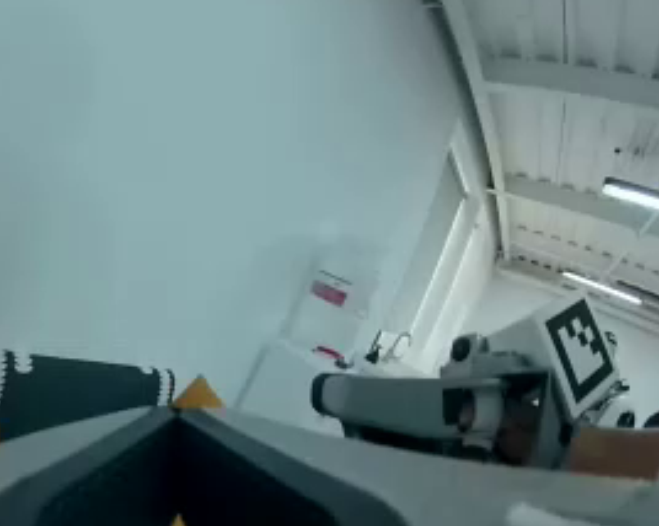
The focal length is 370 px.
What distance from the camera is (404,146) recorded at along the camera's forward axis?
2028mm

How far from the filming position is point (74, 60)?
0.576 meters

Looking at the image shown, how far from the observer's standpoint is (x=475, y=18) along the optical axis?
6.635 ft

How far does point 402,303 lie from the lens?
316.1 centimetres

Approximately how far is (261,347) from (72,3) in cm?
133.4

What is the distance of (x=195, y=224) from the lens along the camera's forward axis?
100.7cm

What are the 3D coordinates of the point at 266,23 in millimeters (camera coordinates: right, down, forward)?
(-142, -734, 1011)

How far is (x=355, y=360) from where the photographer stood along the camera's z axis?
1565mm

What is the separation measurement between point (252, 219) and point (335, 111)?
1.885 ft

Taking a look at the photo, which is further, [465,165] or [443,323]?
[443,323]

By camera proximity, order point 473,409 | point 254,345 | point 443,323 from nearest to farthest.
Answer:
point 473,409 < point 254,345 < point 443,323

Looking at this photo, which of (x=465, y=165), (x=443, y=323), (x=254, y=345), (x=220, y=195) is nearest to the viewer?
(x=220, y=195)

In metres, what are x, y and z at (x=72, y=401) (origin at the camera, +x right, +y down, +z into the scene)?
(-0.605, 0.377, 0.752)

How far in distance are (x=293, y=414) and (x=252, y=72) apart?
3.977 feet

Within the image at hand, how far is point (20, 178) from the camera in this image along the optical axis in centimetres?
55.6

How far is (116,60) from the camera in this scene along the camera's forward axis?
2.159 ft

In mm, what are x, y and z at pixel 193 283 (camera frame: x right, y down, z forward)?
(-401, 70, 1069)

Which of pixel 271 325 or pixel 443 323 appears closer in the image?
pixel 271 325

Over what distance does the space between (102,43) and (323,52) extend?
0.853 metres

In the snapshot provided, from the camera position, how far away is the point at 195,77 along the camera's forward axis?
854mm

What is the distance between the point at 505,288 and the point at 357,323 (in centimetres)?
479.8

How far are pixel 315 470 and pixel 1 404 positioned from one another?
89.8 cm

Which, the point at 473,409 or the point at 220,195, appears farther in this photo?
the point at 220,195
